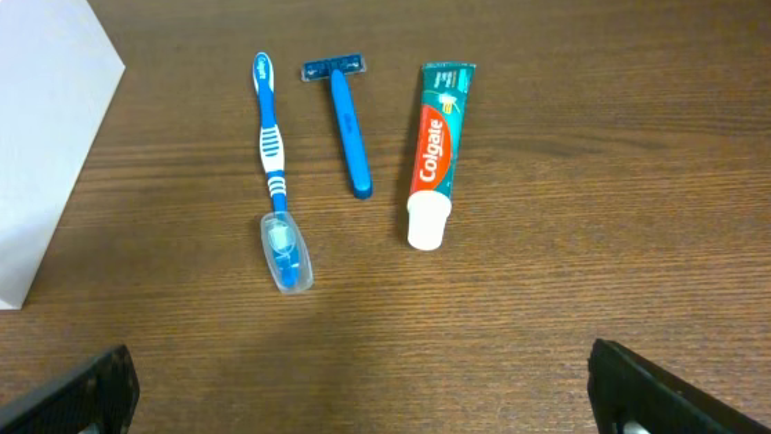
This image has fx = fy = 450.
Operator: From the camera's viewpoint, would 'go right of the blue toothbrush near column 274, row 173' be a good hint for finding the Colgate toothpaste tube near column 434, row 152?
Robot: Yes
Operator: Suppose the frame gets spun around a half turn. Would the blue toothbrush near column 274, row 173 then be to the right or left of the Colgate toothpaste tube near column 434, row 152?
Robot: Right
